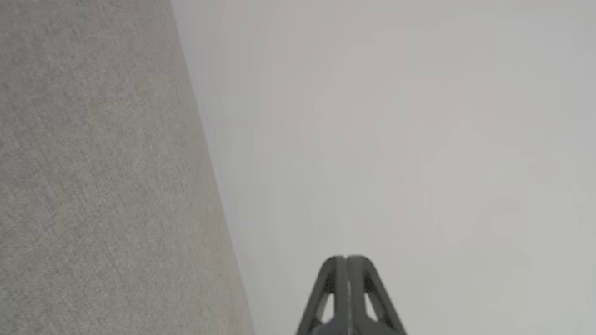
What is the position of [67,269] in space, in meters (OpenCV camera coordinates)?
(-0.113, 0.051, 0.214)

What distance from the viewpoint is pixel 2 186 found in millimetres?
187

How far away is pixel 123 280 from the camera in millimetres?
256

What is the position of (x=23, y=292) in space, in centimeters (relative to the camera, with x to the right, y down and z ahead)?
(-11.9, 5.4, 18.9)

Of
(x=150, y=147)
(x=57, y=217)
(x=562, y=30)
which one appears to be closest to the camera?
(x=57, y=217)

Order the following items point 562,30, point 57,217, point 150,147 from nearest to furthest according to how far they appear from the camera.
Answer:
point 57,217, point 150,147, point 562,30

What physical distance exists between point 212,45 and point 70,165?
360 mm

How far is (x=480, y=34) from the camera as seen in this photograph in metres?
0.49

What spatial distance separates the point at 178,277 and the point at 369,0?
0.38 metres

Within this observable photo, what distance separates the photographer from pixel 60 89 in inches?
8.99

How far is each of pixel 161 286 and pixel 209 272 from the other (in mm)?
94

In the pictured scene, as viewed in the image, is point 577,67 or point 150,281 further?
point 577,67

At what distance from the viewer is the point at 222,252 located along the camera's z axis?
441 millimetres

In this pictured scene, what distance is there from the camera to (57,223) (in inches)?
8.35

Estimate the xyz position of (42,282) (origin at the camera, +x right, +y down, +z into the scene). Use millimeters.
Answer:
(-117, 53, 199)

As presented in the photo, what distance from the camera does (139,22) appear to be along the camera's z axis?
1.052 feet

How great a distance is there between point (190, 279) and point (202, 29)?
33.3 cm

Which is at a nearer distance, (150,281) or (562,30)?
(150,281)

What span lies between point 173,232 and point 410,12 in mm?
368

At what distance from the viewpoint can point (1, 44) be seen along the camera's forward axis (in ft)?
0.65

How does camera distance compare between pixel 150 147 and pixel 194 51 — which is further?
pixel 194 51

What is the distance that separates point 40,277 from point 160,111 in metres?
0.16

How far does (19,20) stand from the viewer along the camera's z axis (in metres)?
0.21
